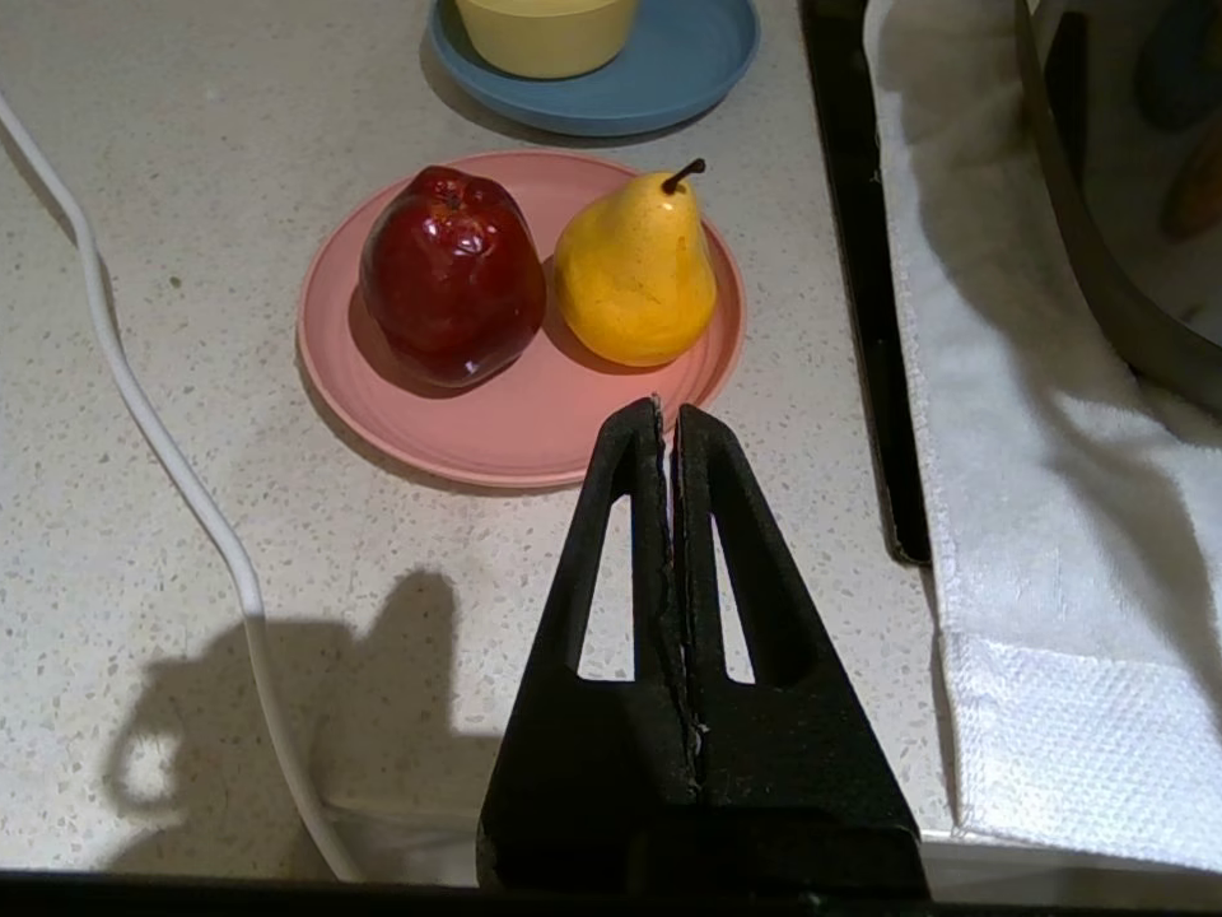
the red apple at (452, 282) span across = 6.4 centimetres
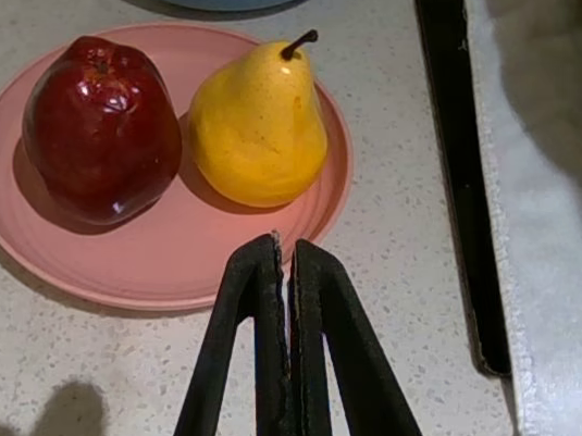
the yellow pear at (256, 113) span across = 6.2 centimetres
